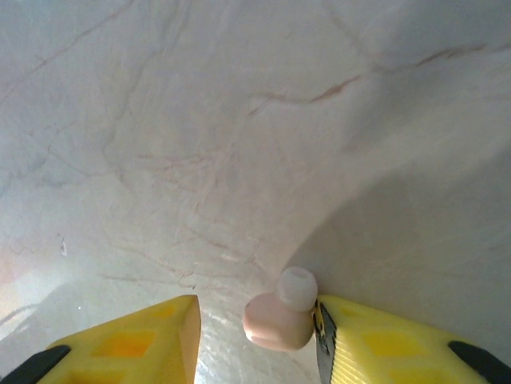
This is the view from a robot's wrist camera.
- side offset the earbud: right: 0.6 centimeters
